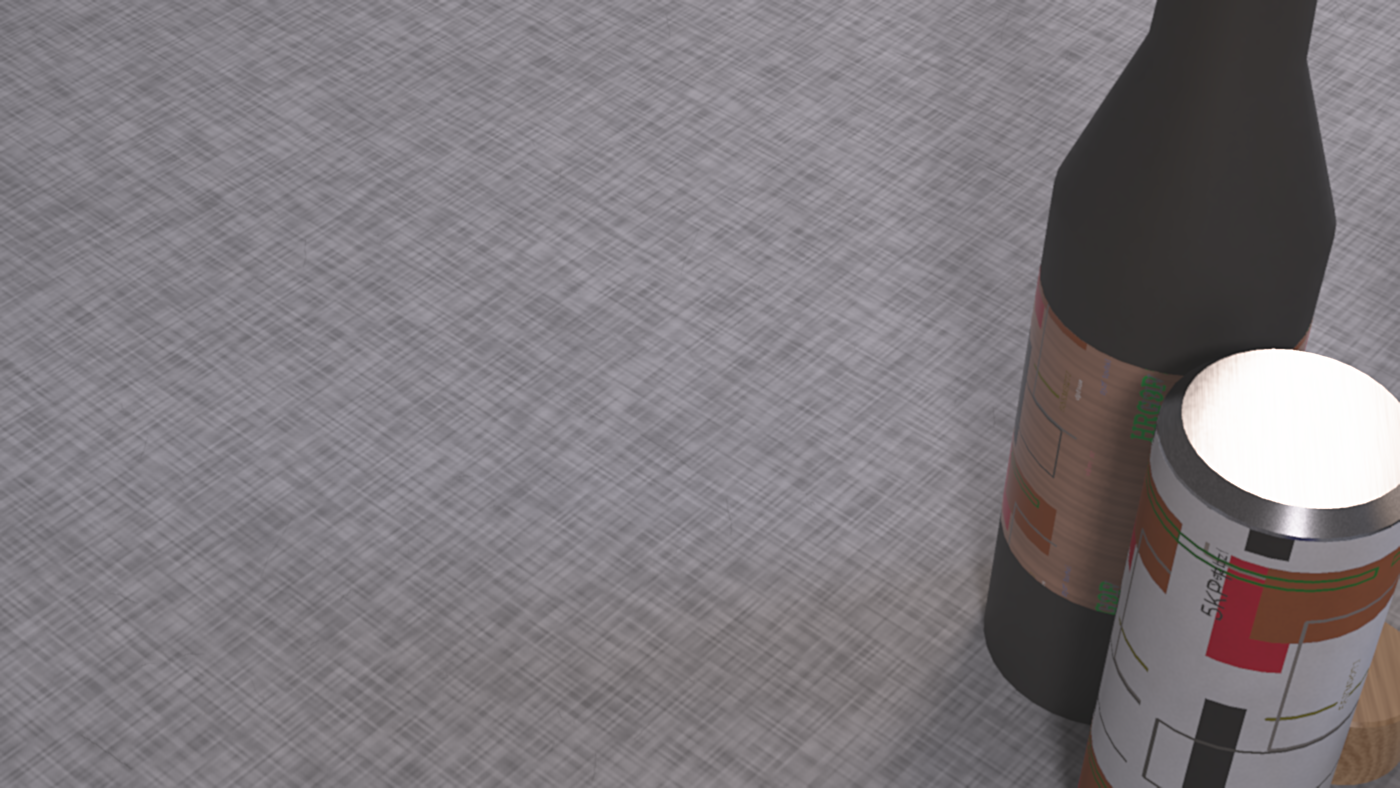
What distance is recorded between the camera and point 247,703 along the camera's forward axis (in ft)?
1.871

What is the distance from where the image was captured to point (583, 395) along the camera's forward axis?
656mm

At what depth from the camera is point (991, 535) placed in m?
0.619

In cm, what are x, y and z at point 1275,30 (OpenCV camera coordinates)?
(11.1, -7.0, 45.5)

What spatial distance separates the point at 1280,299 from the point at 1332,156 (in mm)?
281

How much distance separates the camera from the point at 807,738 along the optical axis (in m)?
0.567

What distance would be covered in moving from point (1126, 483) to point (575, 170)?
26.8cm

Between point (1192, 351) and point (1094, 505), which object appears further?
point (1094, 505)

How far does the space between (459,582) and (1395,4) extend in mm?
414

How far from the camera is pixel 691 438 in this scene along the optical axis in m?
0.644

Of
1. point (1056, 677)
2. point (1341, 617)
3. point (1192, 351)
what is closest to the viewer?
point (1341, 617)

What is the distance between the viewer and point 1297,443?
452mm

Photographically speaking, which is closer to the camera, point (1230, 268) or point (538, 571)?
point (1230, 268)

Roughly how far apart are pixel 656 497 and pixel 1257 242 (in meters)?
0.204

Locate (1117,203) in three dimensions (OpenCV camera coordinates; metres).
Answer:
(0.086, -0.039, 0.481)

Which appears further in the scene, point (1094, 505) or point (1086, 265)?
point (1094, 505)

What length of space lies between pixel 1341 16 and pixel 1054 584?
1.124 ft

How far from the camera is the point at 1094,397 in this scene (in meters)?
0.508

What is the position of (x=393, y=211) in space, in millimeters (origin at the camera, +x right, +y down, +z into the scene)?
(-93, -56, 715)

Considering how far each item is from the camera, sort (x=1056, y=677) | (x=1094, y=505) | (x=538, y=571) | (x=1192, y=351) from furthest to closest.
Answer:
(x=538, y=571) → (x=1056, y=677) → (x=1094, y=505) → (x=1192, y=351)

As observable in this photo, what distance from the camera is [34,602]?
1.945ft

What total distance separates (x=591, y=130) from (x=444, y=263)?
80 mm

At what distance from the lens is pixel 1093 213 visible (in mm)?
486
